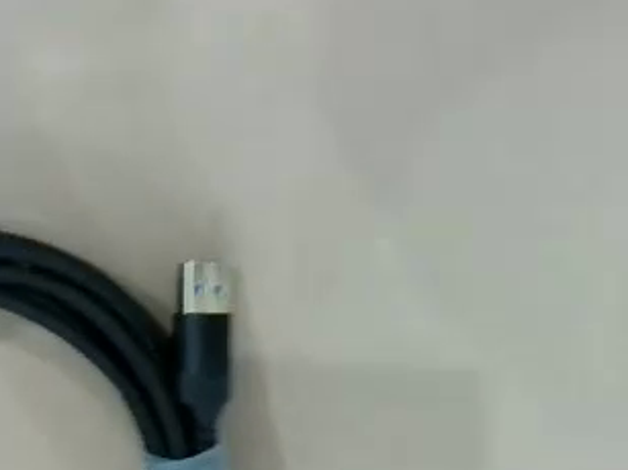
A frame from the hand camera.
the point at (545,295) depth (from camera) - 175 mm.
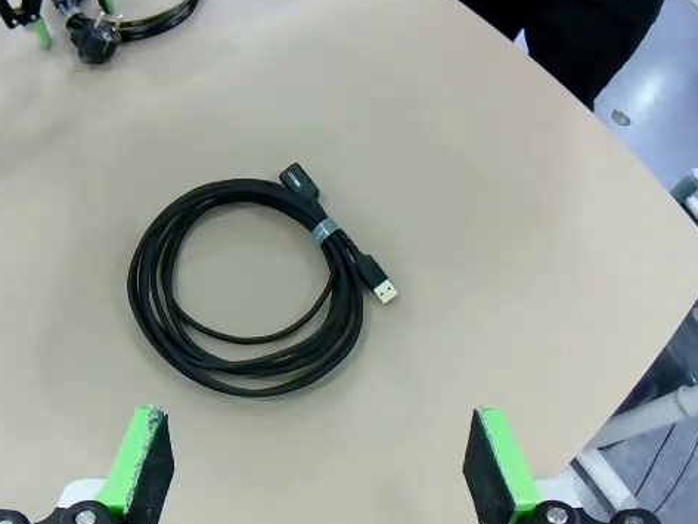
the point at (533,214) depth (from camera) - 408 mm.
